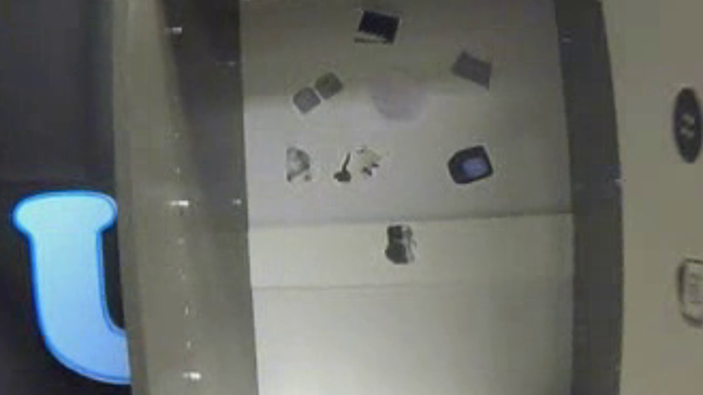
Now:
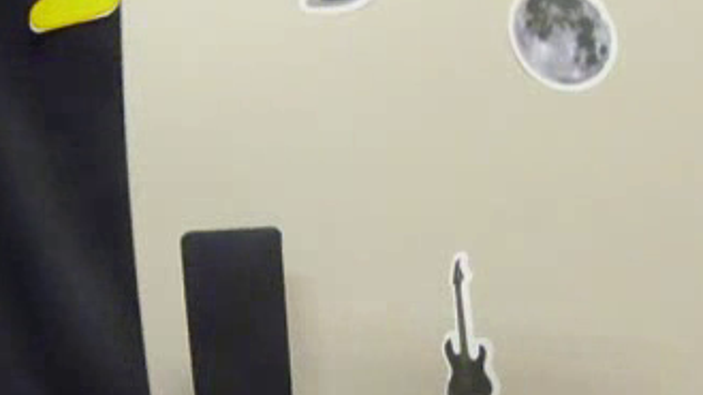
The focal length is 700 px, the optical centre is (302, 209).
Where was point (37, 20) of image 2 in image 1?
out of view
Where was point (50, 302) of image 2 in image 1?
out of view
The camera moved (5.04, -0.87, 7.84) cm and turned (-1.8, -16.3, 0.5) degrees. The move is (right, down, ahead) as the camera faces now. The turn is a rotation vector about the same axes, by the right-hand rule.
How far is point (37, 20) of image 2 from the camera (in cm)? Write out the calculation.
Same point in image 1: out of view, so can't triangulate
Depth by eye ≈ 101.8 cm
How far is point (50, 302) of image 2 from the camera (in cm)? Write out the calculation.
Same point in image 1: out of view, so can't triangulate
Depth by eye ≈ 102.4 cm
